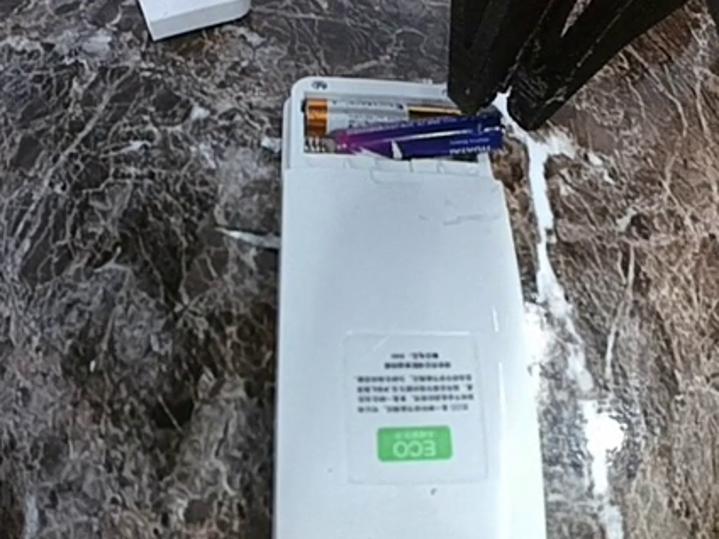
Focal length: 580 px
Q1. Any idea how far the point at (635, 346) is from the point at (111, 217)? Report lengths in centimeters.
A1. 14 centimetres

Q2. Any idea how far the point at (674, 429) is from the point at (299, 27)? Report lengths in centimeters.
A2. 17 centimetres

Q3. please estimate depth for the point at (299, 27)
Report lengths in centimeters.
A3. 18 centimetres

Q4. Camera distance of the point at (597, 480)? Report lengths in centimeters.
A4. 13 centimetres

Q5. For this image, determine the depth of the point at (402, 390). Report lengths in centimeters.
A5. 11 centimetres

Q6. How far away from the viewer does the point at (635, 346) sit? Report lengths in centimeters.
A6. 15 centimetres

